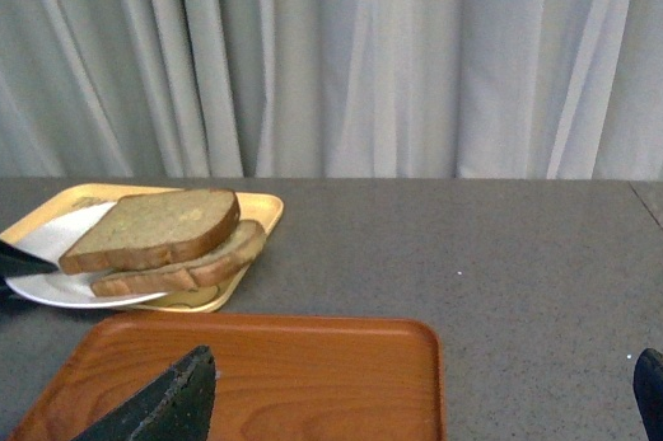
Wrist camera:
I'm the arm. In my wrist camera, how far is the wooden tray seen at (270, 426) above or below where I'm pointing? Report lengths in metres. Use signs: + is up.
-0.223
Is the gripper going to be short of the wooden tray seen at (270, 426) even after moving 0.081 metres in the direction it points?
yes
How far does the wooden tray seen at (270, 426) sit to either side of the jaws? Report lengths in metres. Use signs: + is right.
-0.090
